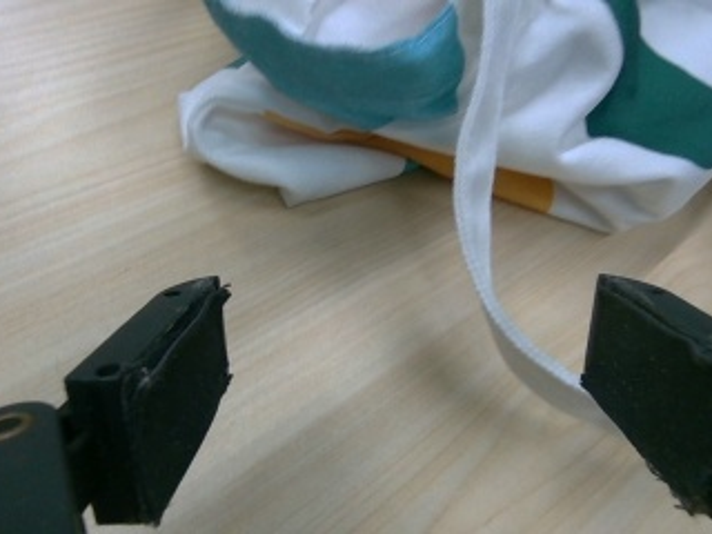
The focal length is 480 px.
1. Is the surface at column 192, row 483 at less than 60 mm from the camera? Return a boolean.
false
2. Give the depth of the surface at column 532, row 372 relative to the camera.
The camera is 14.0 cm from the surface at column 532, row 372.
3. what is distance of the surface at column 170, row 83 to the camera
Close to 21.5 cm.
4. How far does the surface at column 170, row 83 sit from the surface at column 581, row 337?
About 19.9 cm.
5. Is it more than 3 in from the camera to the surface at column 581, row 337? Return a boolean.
true
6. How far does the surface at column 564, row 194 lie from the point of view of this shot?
About 19.1 cm.
